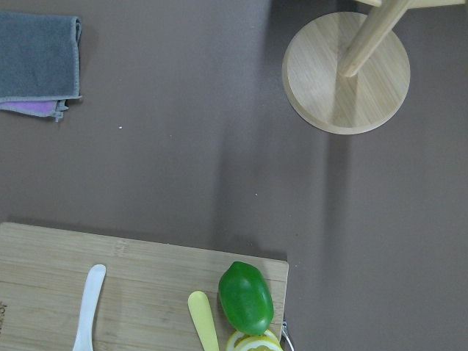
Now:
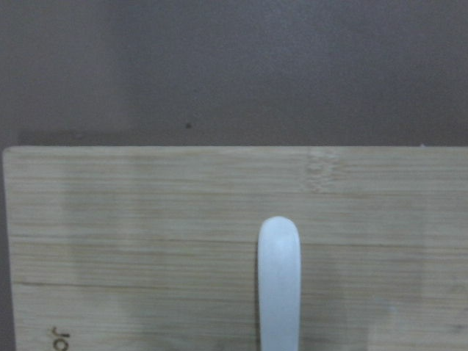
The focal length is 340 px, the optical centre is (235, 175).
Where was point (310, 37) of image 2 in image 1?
[131, 195]
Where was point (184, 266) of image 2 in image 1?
[60, 280]
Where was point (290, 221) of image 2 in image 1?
[104, 266]
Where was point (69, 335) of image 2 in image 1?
[6, 306]
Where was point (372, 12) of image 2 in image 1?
[155, 190]
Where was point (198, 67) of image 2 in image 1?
[86, 200]
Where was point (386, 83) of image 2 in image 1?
[157, 217]
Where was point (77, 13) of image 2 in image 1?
[44, 173]
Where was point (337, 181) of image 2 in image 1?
[125, 253]
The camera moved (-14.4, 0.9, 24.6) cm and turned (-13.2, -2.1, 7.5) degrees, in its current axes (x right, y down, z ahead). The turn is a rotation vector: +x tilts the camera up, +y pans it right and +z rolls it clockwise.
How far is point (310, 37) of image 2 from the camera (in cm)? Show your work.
Same point in image 1: (131, 195)
Lens distortion: small
Corrected for the turn = (131, 195) rotated by (13.2, 2.1, -7.5) degrees = (142, 129)
Parallax in x = 142 - 310 = -168 px
Pixels from centre = 142 - 235 = -93 px
Depth = (focal length * move right - pixels from centre * move ahead) / parallax = (340 * (-14.4) - (-93) * 24.6) / (-168) = (-4896 - (-2287.8)) / (-168) = -2608.2 / (-168) = 15.5 cm
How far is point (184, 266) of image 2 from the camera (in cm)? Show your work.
Same point in image 1: (60, 280)
Lens distortion: small
Corrected for the turn = (60, 280) rotated by (13.2, 2.1, -7.5) degrees = (93, 217)
Parallax in x = 93 - 184 = -91 px
Pixels from centre = 93 - 235 = -142 px
Depth = (focal length * move right - pixels from centre * move ahead) / parallax = (340 * (-14.4) - (-142) * 24.6) / (-91) = (-4896 - (-3493.2)) / (-91) = -1402.8 / (-91) = 15.4 cm
